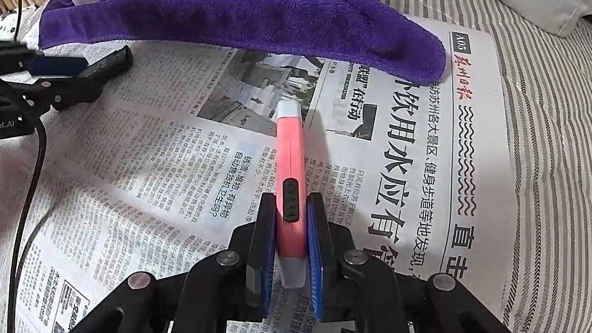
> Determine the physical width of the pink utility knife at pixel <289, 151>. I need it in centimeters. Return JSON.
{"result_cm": 1.2}
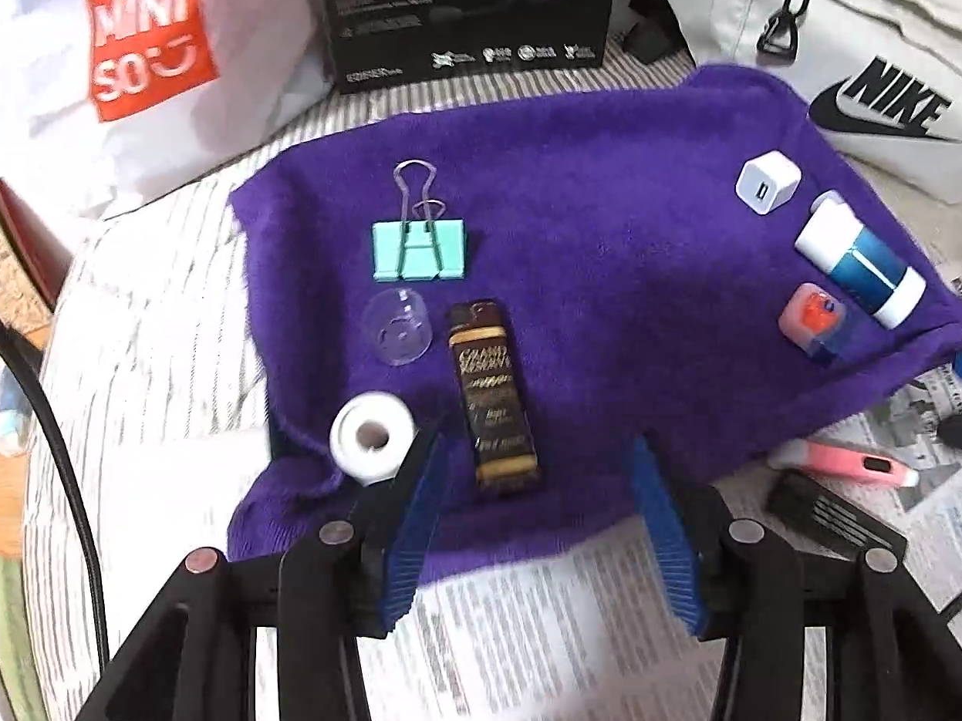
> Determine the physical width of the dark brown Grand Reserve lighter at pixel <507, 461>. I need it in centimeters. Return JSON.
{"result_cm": 2.1}
